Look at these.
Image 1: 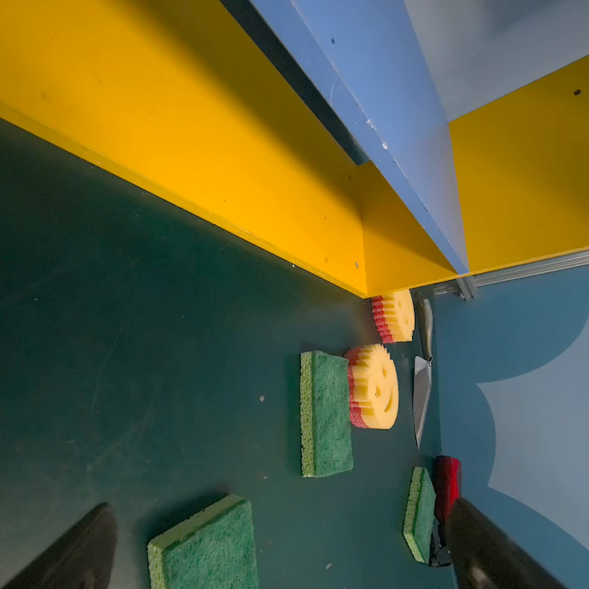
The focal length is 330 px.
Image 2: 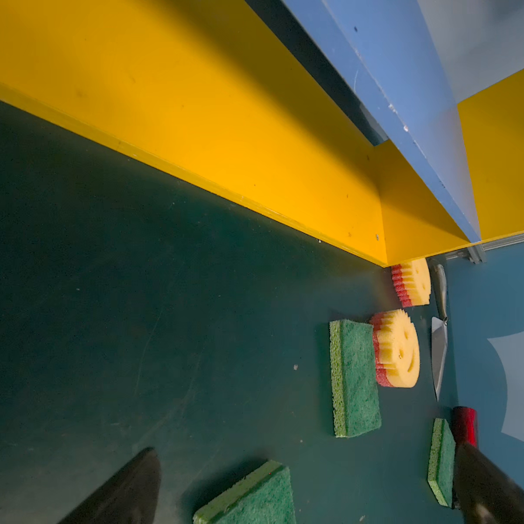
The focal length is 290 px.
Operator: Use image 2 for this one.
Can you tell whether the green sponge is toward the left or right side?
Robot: Right
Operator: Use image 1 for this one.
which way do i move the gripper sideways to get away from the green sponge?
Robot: Right
